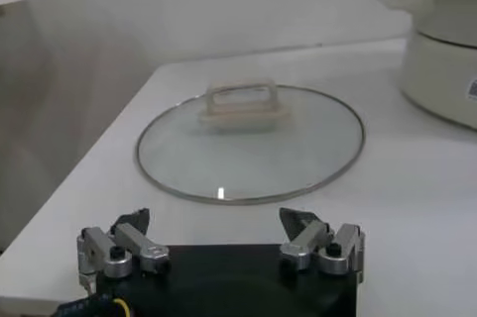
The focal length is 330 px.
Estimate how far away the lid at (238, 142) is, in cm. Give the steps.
Real span ≈ 27.4 cm
Endpoints: (138, 142), (363, 142)
Span in pixels = 363 − 138 = 225 px
Distance from the camera = focal length × real span ÷ span in pixels = 330 × 27.4 ÷ 225 = 40.2 cm
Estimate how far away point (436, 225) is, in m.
0.25
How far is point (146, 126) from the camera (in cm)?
49.0
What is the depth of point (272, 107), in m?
0.40
